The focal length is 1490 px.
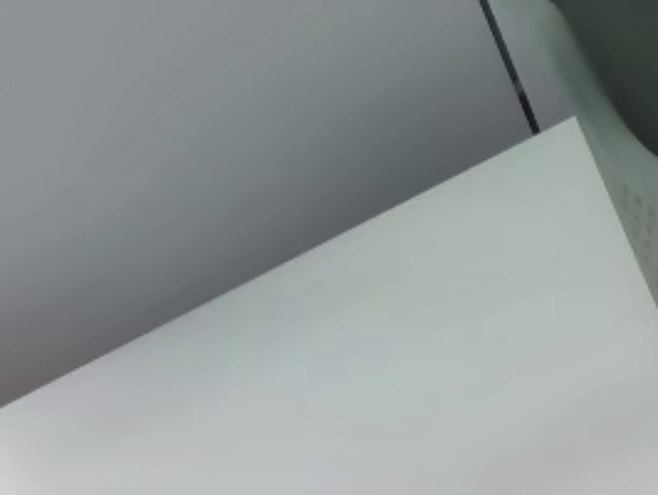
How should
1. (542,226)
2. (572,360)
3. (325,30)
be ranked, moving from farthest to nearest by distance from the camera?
(325,30) → (542,226) → (572,360)

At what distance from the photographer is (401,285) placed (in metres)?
0.740

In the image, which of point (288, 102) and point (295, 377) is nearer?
point (295, 377)

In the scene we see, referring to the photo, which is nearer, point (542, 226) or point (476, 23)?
point (542, 226)

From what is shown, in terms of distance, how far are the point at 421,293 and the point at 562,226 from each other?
0.246ft

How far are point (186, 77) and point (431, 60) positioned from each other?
0.144 metres

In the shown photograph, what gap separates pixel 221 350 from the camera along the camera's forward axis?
0.766m

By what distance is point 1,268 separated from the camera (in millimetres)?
884

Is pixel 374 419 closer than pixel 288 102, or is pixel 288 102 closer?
pixel 374 419

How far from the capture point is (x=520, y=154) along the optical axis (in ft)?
2.651

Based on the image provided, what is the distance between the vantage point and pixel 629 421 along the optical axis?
57.5 centimetres

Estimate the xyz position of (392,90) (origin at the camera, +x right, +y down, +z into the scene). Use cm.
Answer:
(3.7, -9.2, 87.6)

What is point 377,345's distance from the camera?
704 millimetres

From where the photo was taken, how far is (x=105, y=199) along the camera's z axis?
0.877 m

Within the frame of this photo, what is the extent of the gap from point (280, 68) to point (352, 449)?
11.54 inches

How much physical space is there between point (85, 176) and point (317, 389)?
0.247 meters

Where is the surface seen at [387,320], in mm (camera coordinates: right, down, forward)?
(28, 35, 717)

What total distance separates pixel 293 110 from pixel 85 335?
0.617ft

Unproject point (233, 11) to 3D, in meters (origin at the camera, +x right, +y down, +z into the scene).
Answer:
(-0.054, -0.134, 0.842)

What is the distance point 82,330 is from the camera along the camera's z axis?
910 millimetres

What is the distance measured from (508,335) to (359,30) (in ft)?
0.861

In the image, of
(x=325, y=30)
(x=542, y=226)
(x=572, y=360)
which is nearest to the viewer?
(x=572, y=360)

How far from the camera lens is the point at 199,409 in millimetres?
722
